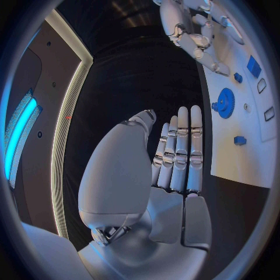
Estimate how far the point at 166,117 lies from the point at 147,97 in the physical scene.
20.7 cm

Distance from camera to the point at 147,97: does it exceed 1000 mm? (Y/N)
N

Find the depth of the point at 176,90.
53.3 cm, roughly.

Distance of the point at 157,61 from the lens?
Looks like 61.9 cm.

